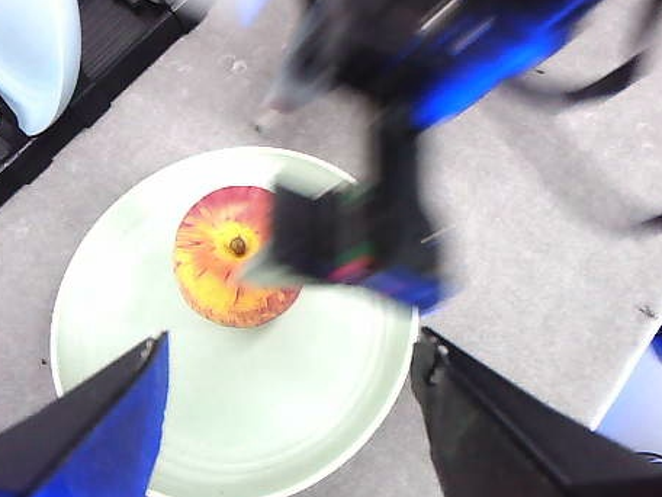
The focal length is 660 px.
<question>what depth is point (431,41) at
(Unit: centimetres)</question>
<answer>17.2 centimetres</answer>
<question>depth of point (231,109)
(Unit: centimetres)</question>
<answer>43.2 centimetres</answer>
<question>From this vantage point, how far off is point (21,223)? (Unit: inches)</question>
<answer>16.5 inches</answer>
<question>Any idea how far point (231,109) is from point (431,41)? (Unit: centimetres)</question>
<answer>27.9 centimetres</answer>
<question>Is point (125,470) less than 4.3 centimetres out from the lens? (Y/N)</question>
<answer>N</answer>
